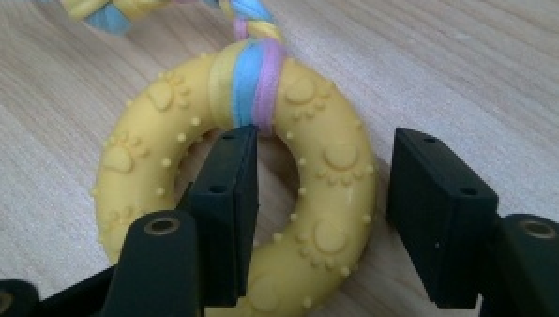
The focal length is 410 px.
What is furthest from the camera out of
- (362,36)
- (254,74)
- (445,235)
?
(362,36)

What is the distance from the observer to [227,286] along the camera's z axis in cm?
7.1

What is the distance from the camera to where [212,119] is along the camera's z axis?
103 mm

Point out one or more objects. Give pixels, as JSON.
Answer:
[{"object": "yellow rubber ring", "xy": [321, 203]}]

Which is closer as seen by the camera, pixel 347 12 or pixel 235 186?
pixel 235 186

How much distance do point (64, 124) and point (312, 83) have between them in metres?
0.08

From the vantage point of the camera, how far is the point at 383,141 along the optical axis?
114 millimetres

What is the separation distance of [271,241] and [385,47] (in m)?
0.07

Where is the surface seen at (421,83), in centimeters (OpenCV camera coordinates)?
(4.1, -2.2, 11.7)

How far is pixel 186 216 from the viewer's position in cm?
6.9

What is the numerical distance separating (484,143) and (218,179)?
7.9 centimetres

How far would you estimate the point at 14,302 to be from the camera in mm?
55

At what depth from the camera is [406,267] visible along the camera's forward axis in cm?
10.6

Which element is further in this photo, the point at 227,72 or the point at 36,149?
the point at 36,149

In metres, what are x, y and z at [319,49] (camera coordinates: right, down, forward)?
(0.012, -0.033, 0.122)

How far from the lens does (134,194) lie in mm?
96

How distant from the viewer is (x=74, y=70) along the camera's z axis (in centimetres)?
12.8

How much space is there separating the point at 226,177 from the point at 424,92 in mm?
72
